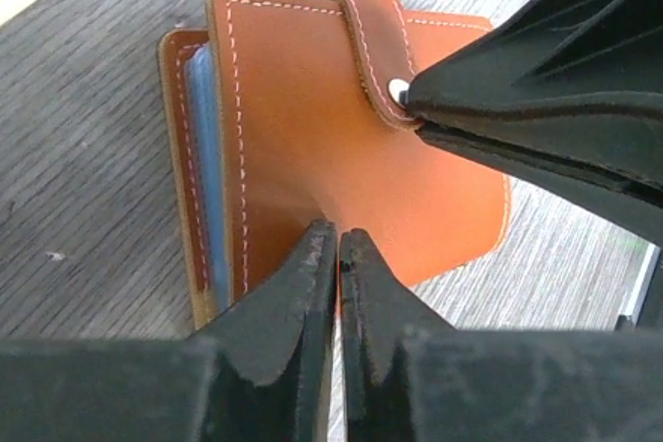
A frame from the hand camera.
With respect to the gripper tips, the lateral displacement of the tan-brown leather card holder at (327,159) is 1 mm left.
Along where the gripper points, the separation between its tips and the tan-brown leather card holder at (327,159) is 15 mm.
